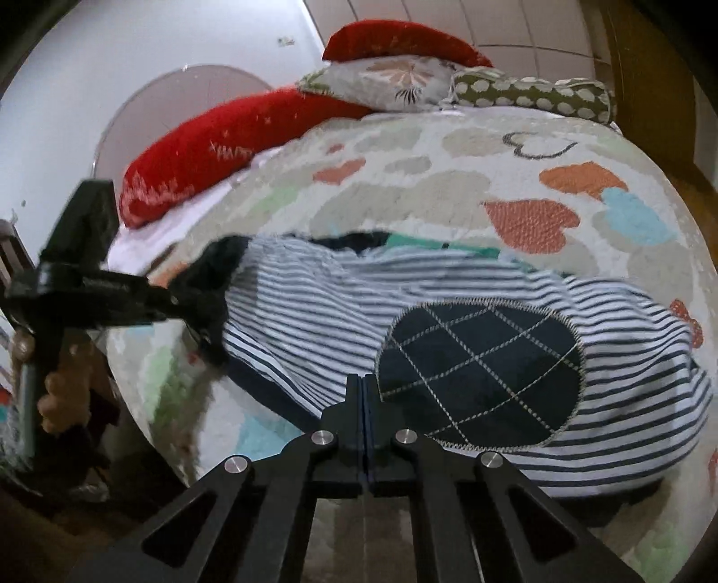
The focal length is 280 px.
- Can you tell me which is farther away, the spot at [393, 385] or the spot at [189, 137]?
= spot at [189, 137]
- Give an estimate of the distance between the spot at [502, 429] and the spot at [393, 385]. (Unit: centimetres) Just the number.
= 5.9
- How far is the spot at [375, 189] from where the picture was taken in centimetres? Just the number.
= 30.4
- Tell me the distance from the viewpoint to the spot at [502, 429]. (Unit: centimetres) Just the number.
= 9.7
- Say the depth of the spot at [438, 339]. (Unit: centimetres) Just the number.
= 13.8
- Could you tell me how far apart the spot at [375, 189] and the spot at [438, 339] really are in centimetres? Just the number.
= 22.9
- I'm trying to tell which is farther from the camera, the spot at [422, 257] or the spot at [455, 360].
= spot at [422, 257]
